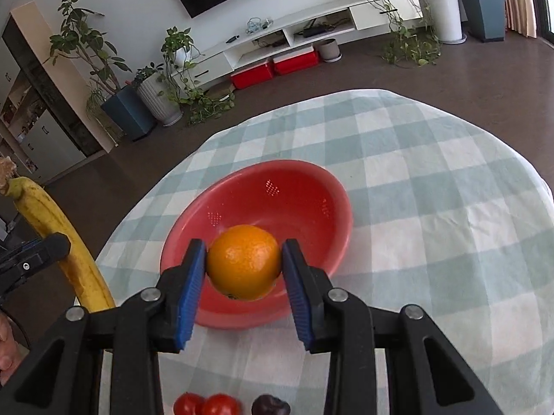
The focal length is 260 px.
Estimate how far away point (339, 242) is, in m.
0.187
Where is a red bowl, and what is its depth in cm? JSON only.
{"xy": [290, 198], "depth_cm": 29.5}
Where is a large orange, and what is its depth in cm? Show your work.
Location: (242, 260)
Edges: (210, 245), (276, 278)
Size in pixels = √((276 - 210)² + (278 - 245)²) = 74 px
Physical size ≈ 3.3 cm
Depth = focal length × physical size / size in pixels = 260 × 3.3 / 74 = 11.6 cm
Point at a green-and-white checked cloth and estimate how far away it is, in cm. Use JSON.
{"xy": [458, 229], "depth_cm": 18.2}
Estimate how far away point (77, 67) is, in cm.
246.2
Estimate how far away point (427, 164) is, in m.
0.251
